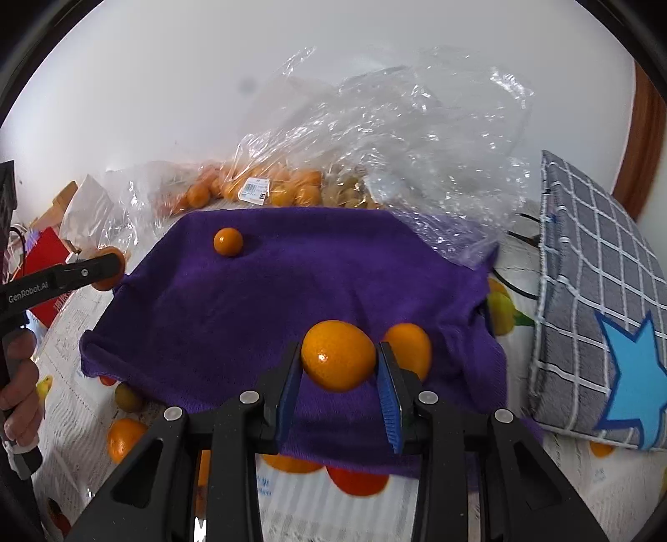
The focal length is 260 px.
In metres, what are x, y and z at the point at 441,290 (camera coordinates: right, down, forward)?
(0.083, 0.005, 0.196)

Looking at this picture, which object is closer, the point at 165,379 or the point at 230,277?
the point at 165,379

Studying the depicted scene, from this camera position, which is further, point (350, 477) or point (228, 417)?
point (350, 477)

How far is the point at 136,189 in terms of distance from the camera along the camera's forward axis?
261 mm

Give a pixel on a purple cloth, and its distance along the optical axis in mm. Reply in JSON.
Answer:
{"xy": [292, 284], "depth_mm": 225}

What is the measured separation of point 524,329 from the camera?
17.5 centimetres

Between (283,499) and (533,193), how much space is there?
1.693ft

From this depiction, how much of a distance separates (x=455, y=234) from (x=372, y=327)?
0.346ft

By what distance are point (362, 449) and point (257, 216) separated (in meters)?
0.24

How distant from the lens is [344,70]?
266 millimetres

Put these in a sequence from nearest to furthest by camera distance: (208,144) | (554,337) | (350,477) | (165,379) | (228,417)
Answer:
(228,417) < (350,477) < (554,337) < (165,379) < (208,144)

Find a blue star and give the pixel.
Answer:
(638, 379)

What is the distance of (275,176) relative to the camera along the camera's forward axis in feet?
1.06

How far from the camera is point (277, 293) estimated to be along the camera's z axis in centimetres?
22.0

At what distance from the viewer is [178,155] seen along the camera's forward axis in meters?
0.42

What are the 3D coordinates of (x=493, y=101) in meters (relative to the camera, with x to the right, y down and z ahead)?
(0.118, -0.139, 0.131)

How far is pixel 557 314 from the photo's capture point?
0.498 feet

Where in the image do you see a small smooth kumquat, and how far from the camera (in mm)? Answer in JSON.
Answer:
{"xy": [337, 354], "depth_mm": 105}

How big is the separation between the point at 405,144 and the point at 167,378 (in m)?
0.32

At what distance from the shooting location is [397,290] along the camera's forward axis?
8.21 inches
